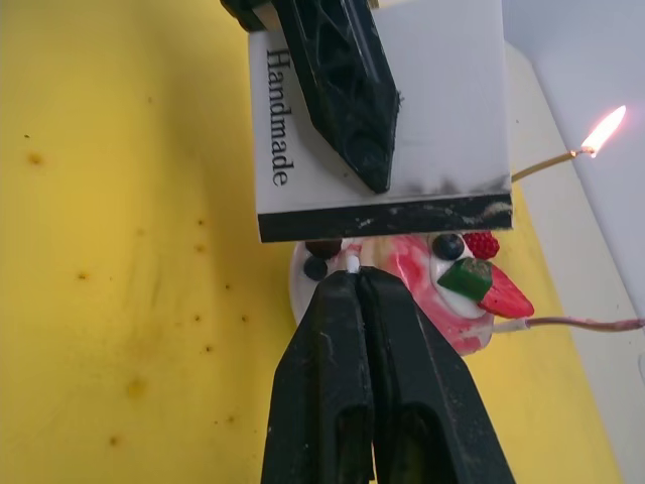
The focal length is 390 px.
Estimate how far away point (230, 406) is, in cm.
18.0
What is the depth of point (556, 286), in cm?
43.0
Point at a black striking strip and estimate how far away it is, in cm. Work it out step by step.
Pixel: (485, 212)
Edge pixels: (259, 226), (511, 210)
Size in pixels = √((511 - 259)² + (226 - 210)²) = 253 px
Actual size ≈ 7.9 cm
Depth = focal length × actual size / size in pixels = 390 × 7.9 / 253 = 12.2 cm
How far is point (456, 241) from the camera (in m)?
0.191
